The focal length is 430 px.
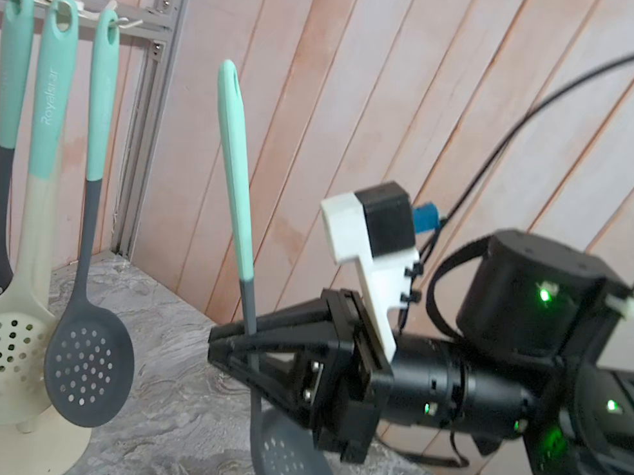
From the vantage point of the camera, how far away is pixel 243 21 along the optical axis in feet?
2.134

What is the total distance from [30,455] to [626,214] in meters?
0.715

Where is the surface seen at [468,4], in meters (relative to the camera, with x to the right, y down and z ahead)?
(0.170, -0.254, 0.577)

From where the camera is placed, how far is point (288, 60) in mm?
647

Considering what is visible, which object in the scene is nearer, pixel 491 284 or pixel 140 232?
pixel 491 284

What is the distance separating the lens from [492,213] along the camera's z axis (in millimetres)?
619

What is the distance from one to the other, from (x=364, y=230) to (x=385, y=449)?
1.696ft

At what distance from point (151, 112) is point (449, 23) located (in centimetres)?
44.6

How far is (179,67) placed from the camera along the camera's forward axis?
0.692m

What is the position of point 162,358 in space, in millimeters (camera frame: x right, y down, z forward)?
(-229, 166, 593)

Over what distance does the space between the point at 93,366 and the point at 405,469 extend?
47.7 centimetres

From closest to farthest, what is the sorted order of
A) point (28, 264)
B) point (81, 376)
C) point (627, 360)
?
point (28, 264)
point (81, 376)
point (627, 360)

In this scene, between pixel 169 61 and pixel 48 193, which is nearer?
pixel 48 193

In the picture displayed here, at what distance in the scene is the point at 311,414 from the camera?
260mm

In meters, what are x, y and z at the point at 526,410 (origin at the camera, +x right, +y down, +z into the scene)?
(0.126, 0.102, 0.286)

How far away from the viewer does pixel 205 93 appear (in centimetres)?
69.1

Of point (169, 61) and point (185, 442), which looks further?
point (169, 61)

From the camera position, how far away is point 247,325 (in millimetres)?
267

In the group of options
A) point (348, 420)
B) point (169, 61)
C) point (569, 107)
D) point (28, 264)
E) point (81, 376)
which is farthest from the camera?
point (169, 61)

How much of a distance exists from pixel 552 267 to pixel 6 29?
0.343m

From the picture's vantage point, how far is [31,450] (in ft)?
1.298

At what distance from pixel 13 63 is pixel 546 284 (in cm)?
34.0

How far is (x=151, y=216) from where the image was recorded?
2.540 feet
